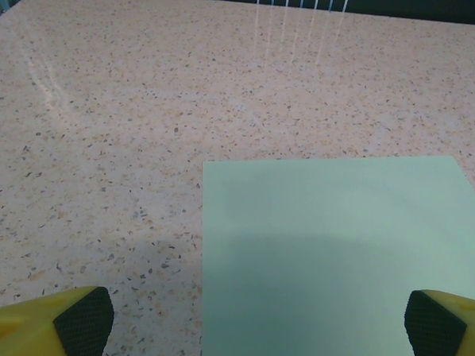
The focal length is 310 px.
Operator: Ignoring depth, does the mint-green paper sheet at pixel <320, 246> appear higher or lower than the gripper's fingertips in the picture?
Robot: Higher
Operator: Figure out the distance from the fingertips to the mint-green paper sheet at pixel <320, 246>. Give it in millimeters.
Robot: Approx. 98 mm
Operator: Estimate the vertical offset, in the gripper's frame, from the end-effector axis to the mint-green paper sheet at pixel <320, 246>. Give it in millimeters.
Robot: 40 mm down
